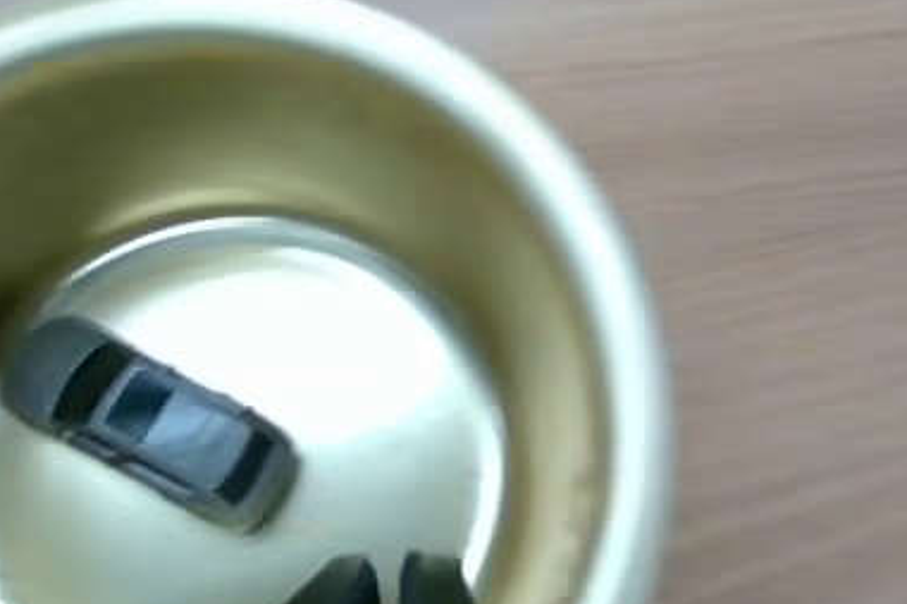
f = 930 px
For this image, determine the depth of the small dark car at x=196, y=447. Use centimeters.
19.6 cm

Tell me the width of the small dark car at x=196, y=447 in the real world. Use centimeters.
2.4 cm

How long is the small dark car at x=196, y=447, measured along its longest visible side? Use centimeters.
6.6 cm

